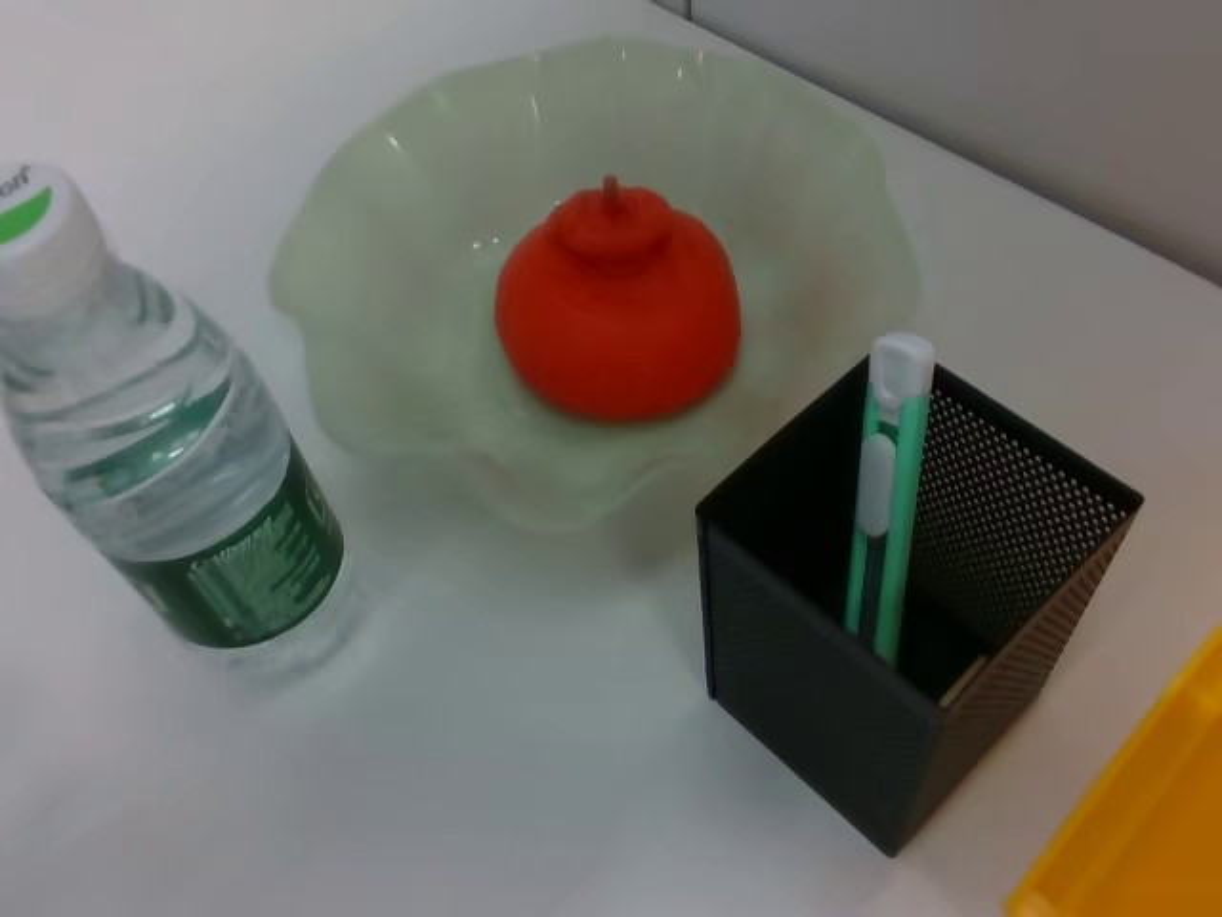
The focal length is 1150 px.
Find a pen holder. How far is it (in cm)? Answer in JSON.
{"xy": [919, 763], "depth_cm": 26.6}
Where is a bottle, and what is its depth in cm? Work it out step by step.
Location: (165, 478)
Endpoints: (56, 507), (232, 338)
Size in pixels = sqrt((232 - 56)**2 + (507 - 338)**2) = 244 px
True size ~ 5.9 cm
Depth = focal length * true size / size in pixels = 1150 * 5.9 / 244 = 27.8 cm
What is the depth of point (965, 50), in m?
0.455
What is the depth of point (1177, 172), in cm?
42.6
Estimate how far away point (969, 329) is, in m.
0.434
